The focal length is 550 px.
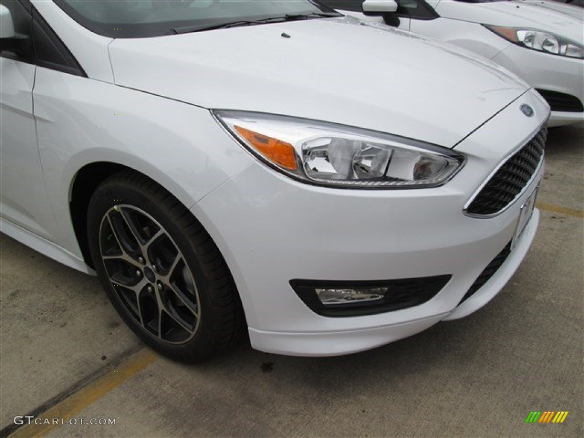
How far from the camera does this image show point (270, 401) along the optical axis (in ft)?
6.55

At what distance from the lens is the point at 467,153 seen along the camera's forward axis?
172cm

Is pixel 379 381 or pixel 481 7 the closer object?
pixel 379 381

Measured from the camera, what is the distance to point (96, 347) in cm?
229

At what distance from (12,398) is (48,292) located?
2.35 ft

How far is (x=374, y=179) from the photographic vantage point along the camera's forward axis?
1.65 meters

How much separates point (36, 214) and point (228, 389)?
1.14 meters

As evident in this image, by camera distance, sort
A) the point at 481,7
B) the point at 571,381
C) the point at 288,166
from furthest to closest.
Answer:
the point at 481,7 > the point at 571,381 > the point at 288,166

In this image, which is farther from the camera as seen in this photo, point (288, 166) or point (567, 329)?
point (567, 329)

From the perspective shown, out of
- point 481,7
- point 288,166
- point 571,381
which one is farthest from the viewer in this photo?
point 481,7

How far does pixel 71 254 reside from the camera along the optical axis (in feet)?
7.86

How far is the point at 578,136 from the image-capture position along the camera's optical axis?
5145mm

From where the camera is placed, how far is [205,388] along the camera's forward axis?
207 cm

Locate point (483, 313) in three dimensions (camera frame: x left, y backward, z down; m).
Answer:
(-0.84, -2.43, 0.42)

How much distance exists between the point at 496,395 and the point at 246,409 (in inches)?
35.5

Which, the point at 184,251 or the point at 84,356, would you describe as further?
the point at 84,356

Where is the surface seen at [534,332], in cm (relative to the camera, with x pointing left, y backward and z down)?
(-102, -232, 48)

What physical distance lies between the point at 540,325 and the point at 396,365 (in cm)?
71

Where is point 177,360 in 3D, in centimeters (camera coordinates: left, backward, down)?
(45, -216, 55)

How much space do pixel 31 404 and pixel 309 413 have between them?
1.01 m

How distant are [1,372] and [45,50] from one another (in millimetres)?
1255

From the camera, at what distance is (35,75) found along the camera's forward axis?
7.01 ft

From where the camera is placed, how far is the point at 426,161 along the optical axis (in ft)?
5.51
